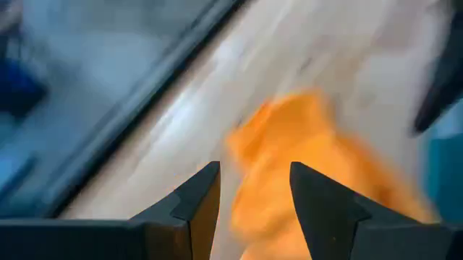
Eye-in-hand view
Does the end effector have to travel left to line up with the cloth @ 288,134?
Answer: No
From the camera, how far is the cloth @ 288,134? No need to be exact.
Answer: 25 cm
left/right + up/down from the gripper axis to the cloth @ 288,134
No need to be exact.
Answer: Right 5 cm and down 3 cm
